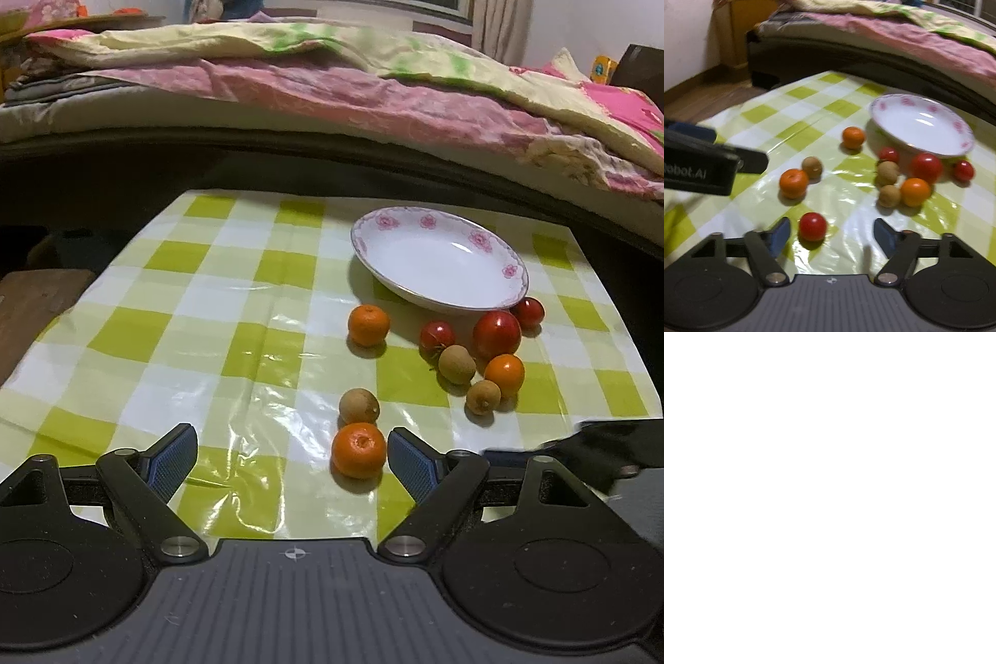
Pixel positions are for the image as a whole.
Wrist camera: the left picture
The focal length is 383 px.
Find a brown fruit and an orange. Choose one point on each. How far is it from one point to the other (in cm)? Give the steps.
Brown fruit: at (358, 405), depth ≈ 22.9 cm
Orange: at (504, 374), depth ≈ 24.9 cm
Offset in the image plane ≈ 11.5 cm
Depth offset = 24.9 - 22.9 = 2.0 cm
Distance = sqrt(offset in the image plane^2 + depth offset^2) = sqrt(11.5^2 + 2.0^2) = 11.7 cm
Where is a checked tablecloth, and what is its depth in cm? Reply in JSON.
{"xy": [204, 327], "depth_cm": 29.5}
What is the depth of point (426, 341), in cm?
28.5
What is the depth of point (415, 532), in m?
0.06
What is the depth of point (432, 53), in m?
0.41
